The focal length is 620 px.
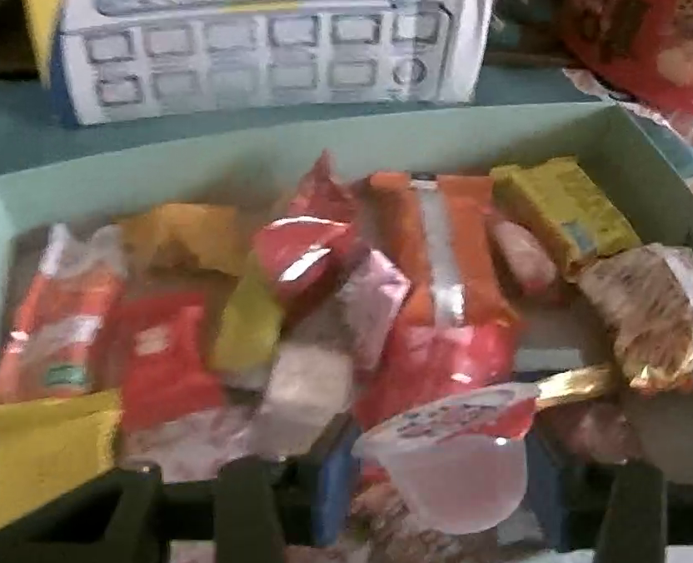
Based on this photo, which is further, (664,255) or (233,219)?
(233,219)

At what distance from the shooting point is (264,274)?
286 mm

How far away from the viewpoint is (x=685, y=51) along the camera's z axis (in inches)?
15.45

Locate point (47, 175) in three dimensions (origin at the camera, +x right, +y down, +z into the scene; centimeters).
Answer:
(-16.3, -5.6, 30.3)

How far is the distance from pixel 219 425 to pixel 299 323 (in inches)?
2.60

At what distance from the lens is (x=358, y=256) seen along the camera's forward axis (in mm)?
293

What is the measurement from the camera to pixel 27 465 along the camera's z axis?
0.230 meters

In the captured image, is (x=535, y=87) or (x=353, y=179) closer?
(x=353, y=179)

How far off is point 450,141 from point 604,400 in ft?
0.574

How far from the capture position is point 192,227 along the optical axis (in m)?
0.310

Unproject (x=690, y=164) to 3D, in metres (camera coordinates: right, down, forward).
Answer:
(0.245, -0.085, 0.389)

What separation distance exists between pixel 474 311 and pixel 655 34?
282 millimetres

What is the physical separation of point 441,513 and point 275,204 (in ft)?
0.815

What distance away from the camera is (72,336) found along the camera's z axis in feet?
0.921

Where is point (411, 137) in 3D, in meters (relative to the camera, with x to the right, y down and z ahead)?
(0.036, -0.082, 0.343)

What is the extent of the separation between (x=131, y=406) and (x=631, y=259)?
0.800ft

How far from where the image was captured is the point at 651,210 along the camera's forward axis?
13.06 inches

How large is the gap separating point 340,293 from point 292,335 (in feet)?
0.101

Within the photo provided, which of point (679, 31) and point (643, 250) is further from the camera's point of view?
point (679, 31)

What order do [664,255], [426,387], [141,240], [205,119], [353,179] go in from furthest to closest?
[205,119] → [353,179] → [141,240] → [664,255] → [426,387]

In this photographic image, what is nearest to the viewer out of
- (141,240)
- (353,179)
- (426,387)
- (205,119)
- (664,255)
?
(426,387)

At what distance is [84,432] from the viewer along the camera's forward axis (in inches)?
9.52

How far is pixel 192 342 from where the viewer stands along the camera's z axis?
0.909 feet
